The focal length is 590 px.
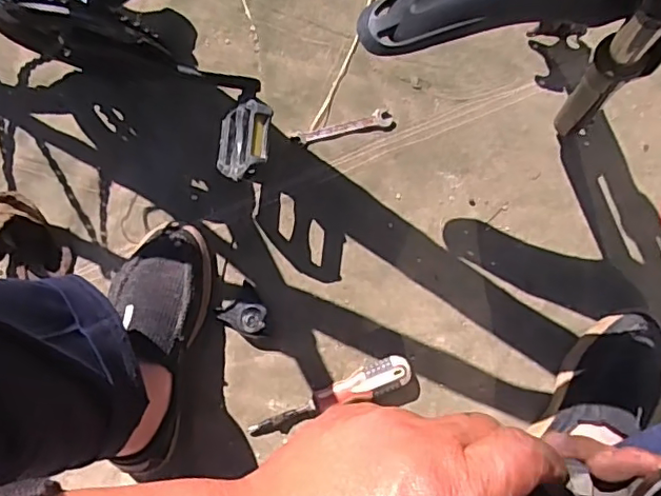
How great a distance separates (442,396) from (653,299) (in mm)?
288

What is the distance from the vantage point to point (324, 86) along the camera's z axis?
68.7 cm

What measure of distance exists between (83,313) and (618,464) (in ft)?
1.33

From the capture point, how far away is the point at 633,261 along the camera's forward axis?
0.73 m

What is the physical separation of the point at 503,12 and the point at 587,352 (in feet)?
1.36

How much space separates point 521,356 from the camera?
0.72m

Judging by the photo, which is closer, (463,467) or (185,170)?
(463,467)

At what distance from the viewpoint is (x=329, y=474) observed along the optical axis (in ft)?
0.75

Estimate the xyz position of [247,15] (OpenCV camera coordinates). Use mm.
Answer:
(-95, -267, 679)

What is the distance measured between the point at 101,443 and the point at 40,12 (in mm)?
380

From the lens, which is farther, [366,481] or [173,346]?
[173,346]

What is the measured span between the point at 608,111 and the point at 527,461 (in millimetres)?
616

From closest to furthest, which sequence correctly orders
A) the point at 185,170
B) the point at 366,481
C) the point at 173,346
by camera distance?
1. the point at 366,481
2. the point at 173,346
3. the point at 185,170

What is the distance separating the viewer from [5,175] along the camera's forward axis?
2.141 ft

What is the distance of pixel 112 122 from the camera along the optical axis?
66.0cm

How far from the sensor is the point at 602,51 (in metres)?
0.48

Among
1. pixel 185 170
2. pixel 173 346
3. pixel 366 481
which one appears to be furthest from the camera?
pixel 185 170

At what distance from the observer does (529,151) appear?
0.72 m

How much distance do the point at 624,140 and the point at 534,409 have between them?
0.34 m

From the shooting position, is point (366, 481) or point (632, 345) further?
point (632, 345)

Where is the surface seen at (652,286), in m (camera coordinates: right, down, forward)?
(0.388, 0.047, 0.738)

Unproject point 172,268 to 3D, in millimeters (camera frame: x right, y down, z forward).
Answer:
(-169, 21, 624)

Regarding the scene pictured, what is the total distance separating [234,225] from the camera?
679 millimetres
